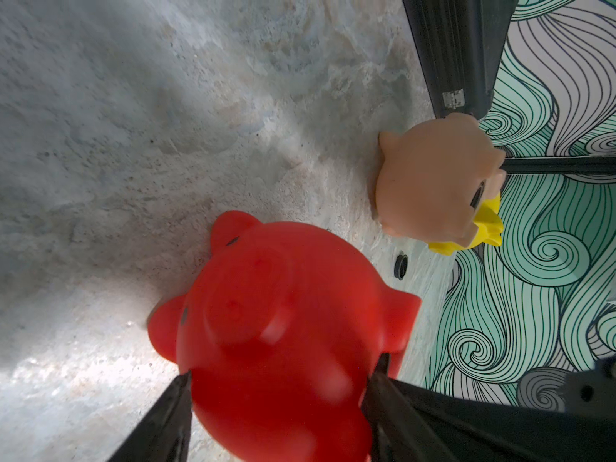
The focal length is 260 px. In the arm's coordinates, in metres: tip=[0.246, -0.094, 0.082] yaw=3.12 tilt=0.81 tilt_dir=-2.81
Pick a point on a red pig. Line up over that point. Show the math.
Red pig: at (284, 323)
Where the gripper would land: (275, 382)
Error right in the image ~ 0.002 m
Error up in the image ~ 0.023 m
Image right, in the arm's axes = (cos(yaw), sin(yaw)) = (cos(3.12), sin(3.12)) = (-1.000, 0.022)
Image up, in the arm's axes = (-sin(yaw), cos(yaw)) = (-0.022, -1.000)
Move = error right * image right + error up * image up = 0.002 * (-1.000, 0.022) + 0.023 * (-0.022, -1.000) = (-0.003, -0.023) m
Target = tip + move = (0.246, -0.094) + (-0.003, -0.023) = (0.243, -0.117) m
Distance to move = sqrt((-0.003)**2 + (-0.023)**2) = 0.023 m
Lined up before moving (within 0.02 m)? 0.023 >= 0.02, so no
